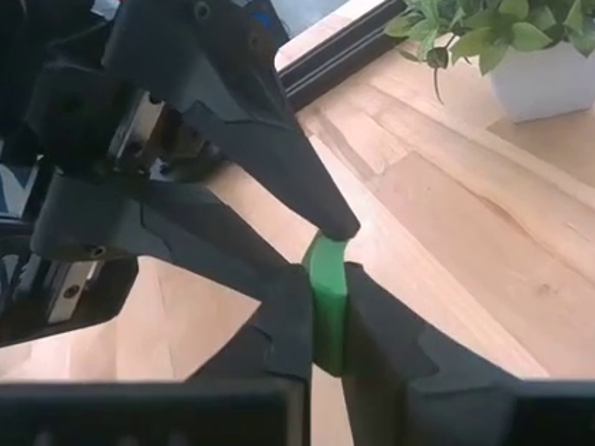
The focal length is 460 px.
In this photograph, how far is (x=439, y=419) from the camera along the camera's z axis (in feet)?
0.178

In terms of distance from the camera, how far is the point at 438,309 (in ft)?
0.851

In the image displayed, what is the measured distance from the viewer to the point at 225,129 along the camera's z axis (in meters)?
0.118

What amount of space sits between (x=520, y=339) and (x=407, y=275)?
74mm

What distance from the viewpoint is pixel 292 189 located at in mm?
114

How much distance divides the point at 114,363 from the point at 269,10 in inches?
88.52

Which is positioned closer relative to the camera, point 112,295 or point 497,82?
point 112,295

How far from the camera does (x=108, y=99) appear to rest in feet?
0.463

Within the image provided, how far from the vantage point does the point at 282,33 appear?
7.694ft

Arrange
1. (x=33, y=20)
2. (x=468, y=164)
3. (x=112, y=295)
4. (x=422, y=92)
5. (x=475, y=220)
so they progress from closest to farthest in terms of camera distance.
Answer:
(x=33, y=20), (x=112, y=295), (x=475, y=220), (x=468, y=164), (x=422, y=92)

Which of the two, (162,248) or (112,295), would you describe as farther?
(112,295)

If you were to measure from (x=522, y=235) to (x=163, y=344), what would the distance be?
10.04 inches

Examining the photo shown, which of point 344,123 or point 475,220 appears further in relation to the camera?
point 344,123

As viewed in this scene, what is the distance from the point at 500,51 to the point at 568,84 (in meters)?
0.069

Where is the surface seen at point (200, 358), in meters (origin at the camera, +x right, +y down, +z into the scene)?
(-0.067, 0.093, 0.315)

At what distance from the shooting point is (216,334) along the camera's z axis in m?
0.324

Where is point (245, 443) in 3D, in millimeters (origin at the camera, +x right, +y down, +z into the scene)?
(-4, 17, 35)

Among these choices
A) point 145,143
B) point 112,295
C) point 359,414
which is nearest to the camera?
point 359,414

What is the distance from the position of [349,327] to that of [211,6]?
9.4 centimetres

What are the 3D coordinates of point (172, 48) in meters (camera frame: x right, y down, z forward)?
(-0.033, -0.046, 0.118)

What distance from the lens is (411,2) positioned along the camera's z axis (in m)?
0.314

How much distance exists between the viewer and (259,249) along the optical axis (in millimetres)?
133

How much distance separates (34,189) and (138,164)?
33mm
